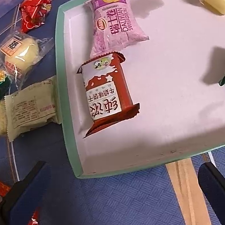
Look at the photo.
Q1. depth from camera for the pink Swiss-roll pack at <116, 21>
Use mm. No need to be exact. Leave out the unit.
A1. 169

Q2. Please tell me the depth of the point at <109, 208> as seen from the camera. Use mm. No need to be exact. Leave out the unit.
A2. 166

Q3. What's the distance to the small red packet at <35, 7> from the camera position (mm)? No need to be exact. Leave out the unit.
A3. 215

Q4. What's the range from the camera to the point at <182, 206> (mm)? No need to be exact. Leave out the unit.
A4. 146

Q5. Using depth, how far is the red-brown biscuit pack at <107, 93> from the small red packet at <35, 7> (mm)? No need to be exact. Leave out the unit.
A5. 189

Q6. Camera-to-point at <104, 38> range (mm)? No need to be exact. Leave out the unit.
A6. 173

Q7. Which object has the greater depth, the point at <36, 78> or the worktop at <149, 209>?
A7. point at <36, 78>

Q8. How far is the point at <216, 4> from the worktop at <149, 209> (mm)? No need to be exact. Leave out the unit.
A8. 250

